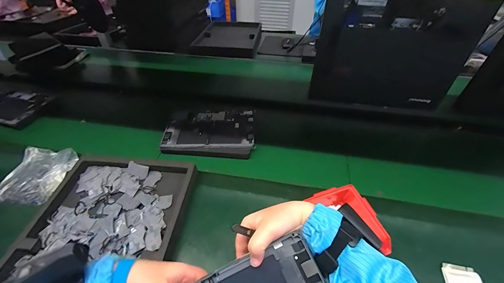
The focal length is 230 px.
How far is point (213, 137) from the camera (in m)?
0.67
